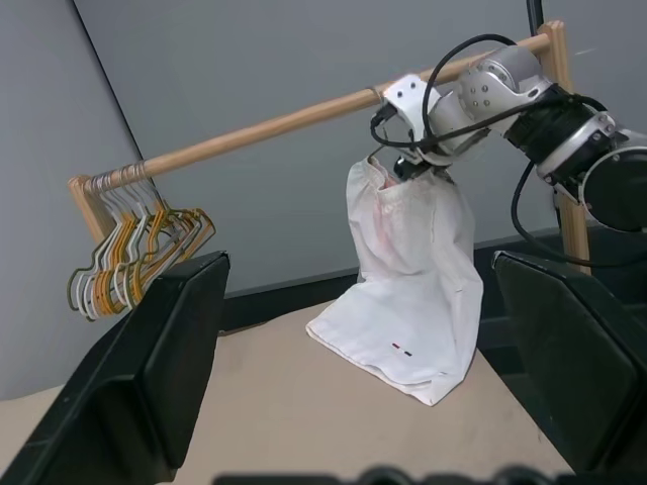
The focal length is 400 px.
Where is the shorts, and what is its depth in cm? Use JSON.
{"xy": [404, 273], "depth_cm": 60.6}
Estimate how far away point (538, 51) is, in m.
0.499
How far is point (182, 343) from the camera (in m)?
0.071
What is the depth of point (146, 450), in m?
0.066
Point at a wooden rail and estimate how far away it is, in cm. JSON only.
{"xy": [263, 127], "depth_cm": 61.2}
